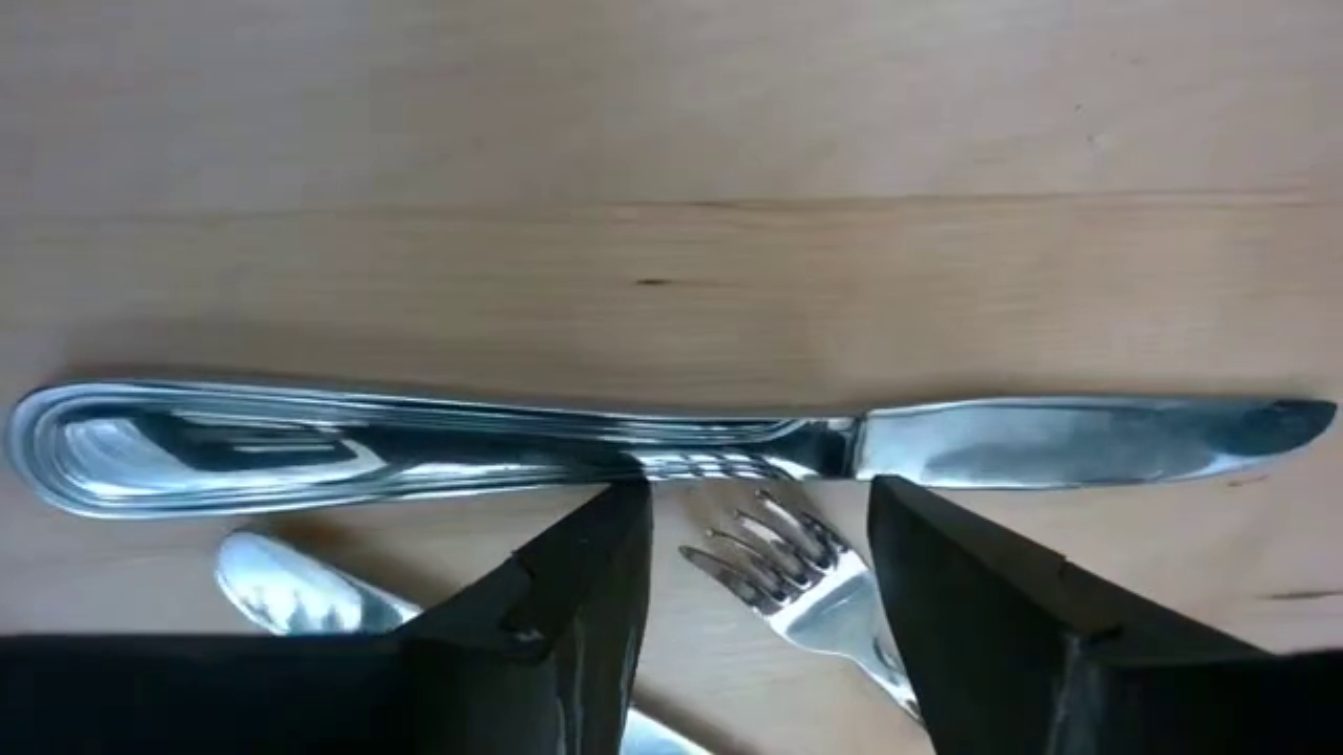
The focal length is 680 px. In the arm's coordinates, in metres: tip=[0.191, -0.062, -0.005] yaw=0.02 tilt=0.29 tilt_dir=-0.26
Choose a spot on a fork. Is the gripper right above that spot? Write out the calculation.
Fork: pixel (787, 577)
Where the gripper would land: (733, 491)
Offset right in the image ≈ 0.010 m
Offset up in the image ≈ -0.019 m
Image right, in the arm's axes = (cos(yaw), sin(yaw)) = (cos(0.02), sin(0.02)) = (1.000, 0.020)
Image up, in the arm's axes = (-sin(yaw), cos(yaw)) = (-0.020, 1.000)
Move = offset right × image right + offset up × image up = 0.010 × (1.000, 0.020) + (-0.019) × (-0.020, 1.000) = (0.010, -0.019) m
Goal = tip + move = (0.191, -0.062) + (0.010, -0.019) = (0.201, -0.081) m
Distance to move = √(0.010² + (-0.019)²) = 0.021 m
Lined up (within 0.02 m)? 0.021 ≥ 0.02, so no
